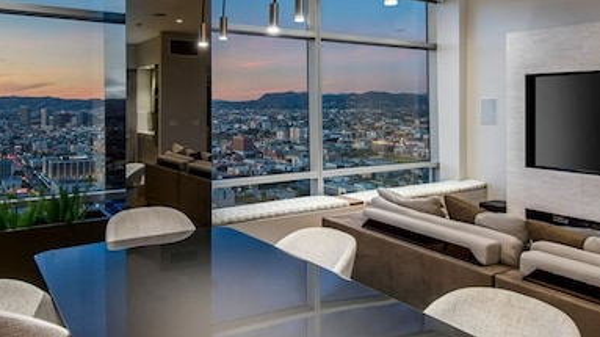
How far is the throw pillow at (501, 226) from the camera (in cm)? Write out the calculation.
Edge pixels: (475, 217), (528, 239)
Actual span ≈ 33.7 cm
Span in pixels = √((528 - 475)² + (239 - 217)²) = 57 px
Focal length ≈ 510 px
Distance from the camera = focal length · actual span / span in pixels = 510 · 33.7 / 57 = 301.5 cm
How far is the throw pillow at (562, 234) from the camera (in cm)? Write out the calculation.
Edge pixels: (525, 227), (588, 236)
Actual span ≈ 35.9 cm
Span in pixels = √((588 - 525)² + (236 - 227)²) = 64 px
Distance from the camera = focal length · actual span / span in pixels = 510 · 35.9 / 64 = 286.1 cm
